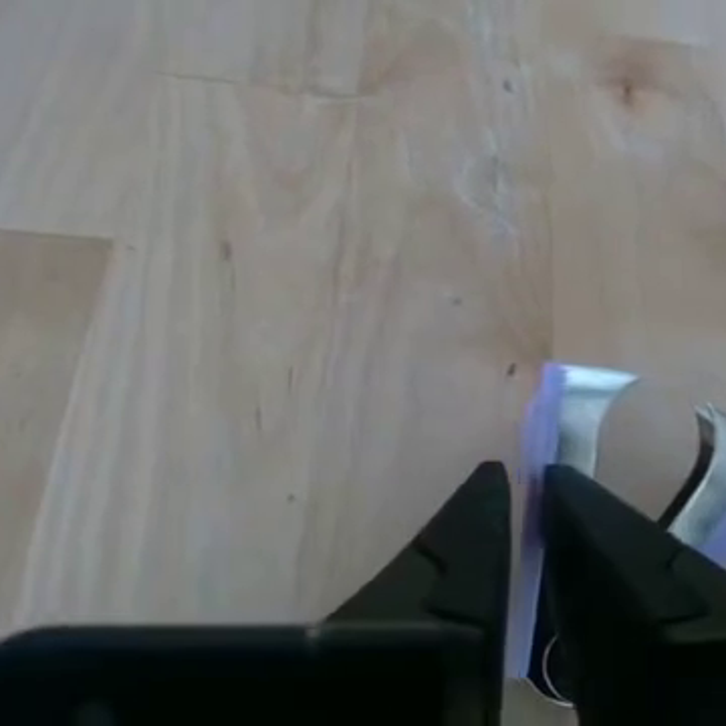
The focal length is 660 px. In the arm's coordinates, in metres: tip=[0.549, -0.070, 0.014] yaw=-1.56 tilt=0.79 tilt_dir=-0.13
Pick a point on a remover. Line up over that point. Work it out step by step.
Remover: at (704, 478)
Going straight down, the gripper lands at: (503, 504)
Offset right in the picture ≈ 0.041 m
Offset up in the picture ≈ 0.006 m
Picture right, in the arm's axes = (cos(yaw), sin(yaw)) = (cos(-1.56), sin(-1.56)) = (0.011, -1.000)
Picture up, in the arm's axes = (-sin(yaw), cos(yaw)) = (1.000, 0.011)
Move = offset right × picture right + offset up × picture up = 0.041 × (0.011, -1.000) + 0.006 × (1.000, 0.011) = (0.006, -0.041) m
Goal = tip + move = (0.549, -0.070) + (0.006, -0.041) = (0.555, -0.111) m
Length of the move = √(0.006² + (-0.041)²) = 0.041 m
Lined up before the move (within 0.02 m)? 0.041 ≥ 0.02, so no
